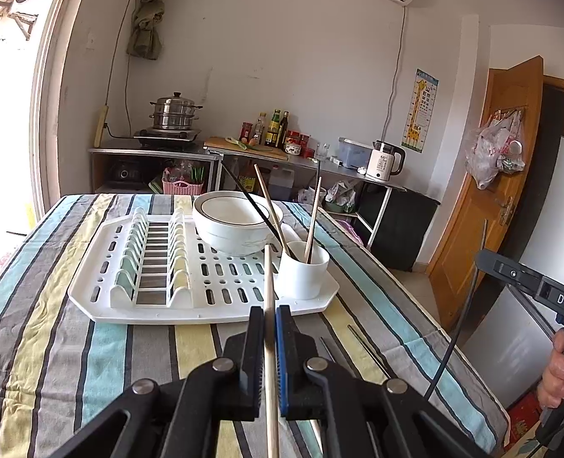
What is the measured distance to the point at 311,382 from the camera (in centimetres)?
7.1

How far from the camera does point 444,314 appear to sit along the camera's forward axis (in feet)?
4.95

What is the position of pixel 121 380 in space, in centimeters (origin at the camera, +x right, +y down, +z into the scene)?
(-15.7, 14.8, 18.6)

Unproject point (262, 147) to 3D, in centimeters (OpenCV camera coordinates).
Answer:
(-10.9, -48.9, 148.3)

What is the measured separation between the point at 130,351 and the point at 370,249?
5.299 feet

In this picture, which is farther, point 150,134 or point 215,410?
point 150,134

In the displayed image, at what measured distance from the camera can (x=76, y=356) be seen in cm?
18.4

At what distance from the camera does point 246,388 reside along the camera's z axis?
68 millimetres

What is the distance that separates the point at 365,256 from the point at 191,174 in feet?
3.47

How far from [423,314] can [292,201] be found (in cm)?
142.1

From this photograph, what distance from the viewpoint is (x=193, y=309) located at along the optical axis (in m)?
0.29

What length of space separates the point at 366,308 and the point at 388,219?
1.66 meters

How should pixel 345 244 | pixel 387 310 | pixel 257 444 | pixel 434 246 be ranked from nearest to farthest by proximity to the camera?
1. pixel 257 444
2. pixel 387 310
3. pixel 345 244
4. pixel 434 246

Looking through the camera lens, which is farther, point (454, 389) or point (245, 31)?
point (245, 31)

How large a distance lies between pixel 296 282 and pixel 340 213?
152.3 cm

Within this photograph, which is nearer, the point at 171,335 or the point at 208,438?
the point at 208,438

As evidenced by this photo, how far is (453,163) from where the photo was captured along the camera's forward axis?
172.5 centimetres

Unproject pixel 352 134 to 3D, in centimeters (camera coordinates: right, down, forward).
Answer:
(51.6, -69.0, 174.3)

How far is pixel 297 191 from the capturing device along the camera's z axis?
1.82 m

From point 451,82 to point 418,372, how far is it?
2378mm

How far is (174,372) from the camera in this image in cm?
21.8

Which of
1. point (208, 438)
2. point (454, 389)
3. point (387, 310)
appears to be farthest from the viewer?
point (387, 310)

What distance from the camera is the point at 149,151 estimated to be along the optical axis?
1.14 meters
